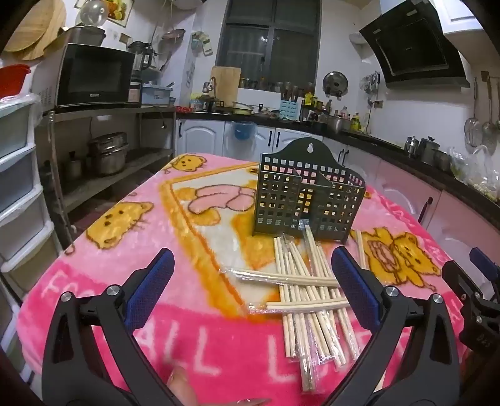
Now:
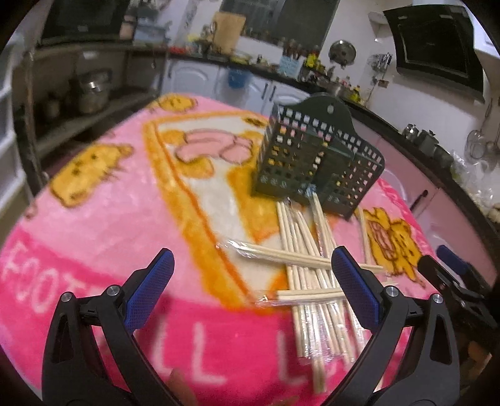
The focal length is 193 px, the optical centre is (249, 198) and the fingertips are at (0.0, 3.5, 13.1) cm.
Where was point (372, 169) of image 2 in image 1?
[356, 193]
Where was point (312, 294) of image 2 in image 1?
[300, 305]
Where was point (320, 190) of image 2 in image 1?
[311, 222]
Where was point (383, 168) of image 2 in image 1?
[366, 189]
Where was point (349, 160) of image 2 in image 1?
[330, 190]
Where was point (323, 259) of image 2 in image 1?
[312, 278]
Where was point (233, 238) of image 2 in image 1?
[233, 267]
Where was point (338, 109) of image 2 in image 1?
[317, 147]
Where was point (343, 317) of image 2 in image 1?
[333, 324]
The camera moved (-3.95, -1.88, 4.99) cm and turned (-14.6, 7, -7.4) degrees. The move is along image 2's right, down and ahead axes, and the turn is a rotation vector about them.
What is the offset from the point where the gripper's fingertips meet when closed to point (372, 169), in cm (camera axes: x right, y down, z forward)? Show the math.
Match in image 1: (356, 193)
Lens distortion: too large to triangulate
Depth ~ 24.1 cm
Right of the camera ~ 18.2 cm
Down from the camera ~ -4.4 cm
Offset = (right, down, depth) - fingertips = (18.2, -4.4, 24.1) - (0.0, 3.5, 13.1) = (18.2, -7.9, 11.0) cm
Between the fingers? no
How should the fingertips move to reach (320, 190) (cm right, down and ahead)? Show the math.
Match in image 1: (311, 222)
Lens distortion: small
Without the rotation = (311, 222) rotated by (14.6, -7, 7.4) degrees = (285, 179)
Disparity in x = 285 - 320 = -35 px
Pixels from centre = 285 - 249 = 36 px
Depth = (focal length * move right - pixels from centre * move ahead) / disparity = (193 * (-3.95) - 36 * 4.99) / (-35) = (-762.35 - 179.64) / (-35) = -941.99 / (-35) = 26.9 cm
Right of the camera ~ 10.3 cm
Down from the camera ~ -1.3 cm
Offset = (right, down, depth) - fingertips = (10.3, -1.3, 26.9) - (0.0, 3.5, 13.1) = (10.3, -4.8, 13.8) cm
Between the fingers? no
